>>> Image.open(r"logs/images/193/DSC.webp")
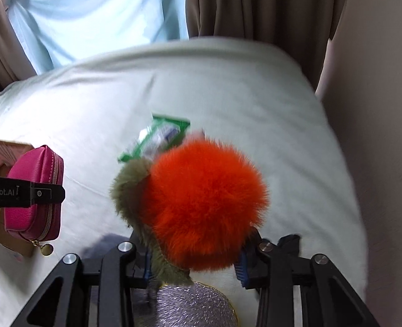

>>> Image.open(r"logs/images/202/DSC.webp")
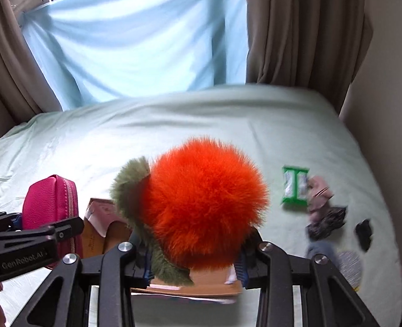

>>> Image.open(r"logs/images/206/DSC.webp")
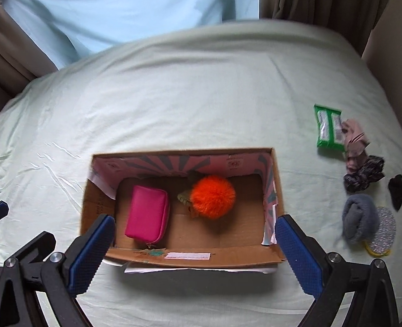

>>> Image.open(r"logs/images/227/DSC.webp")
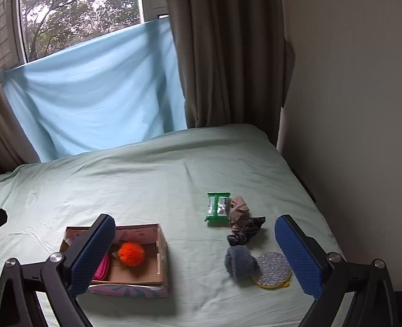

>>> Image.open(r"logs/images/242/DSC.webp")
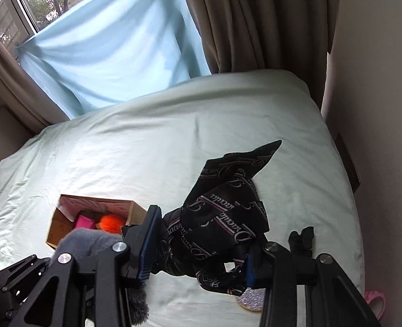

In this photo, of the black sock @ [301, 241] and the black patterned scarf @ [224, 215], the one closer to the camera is the black patterned scarf.
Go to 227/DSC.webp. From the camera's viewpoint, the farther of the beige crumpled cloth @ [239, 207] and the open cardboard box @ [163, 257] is the beige crumpled cloth.
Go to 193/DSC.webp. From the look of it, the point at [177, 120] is 31 cm from the camera.
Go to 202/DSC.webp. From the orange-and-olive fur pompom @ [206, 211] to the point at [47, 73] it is 134 cm.
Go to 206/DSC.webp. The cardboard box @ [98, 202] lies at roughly 31 cm from the camera.
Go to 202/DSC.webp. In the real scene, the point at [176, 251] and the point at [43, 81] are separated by 129 cm, point to point.
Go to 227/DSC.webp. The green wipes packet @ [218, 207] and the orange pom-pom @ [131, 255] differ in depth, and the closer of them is the orange pom-pom.
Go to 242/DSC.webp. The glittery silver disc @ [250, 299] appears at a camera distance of 29 cm.
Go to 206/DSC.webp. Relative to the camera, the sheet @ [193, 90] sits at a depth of 46 cm.
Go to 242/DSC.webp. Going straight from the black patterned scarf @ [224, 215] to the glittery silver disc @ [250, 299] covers 32 cm.
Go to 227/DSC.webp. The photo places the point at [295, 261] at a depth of 8 cm.
